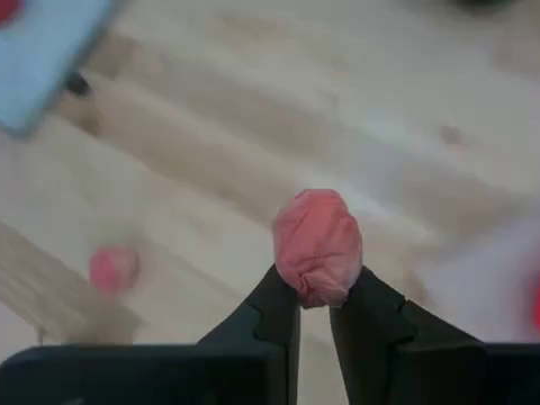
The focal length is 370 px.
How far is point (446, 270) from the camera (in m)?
0.197
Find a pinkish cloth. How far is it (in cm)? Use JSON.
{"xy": [315, 228], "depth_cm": 9.1}
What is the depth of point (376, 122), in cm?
23.2
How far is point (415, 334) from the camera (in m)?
0.060
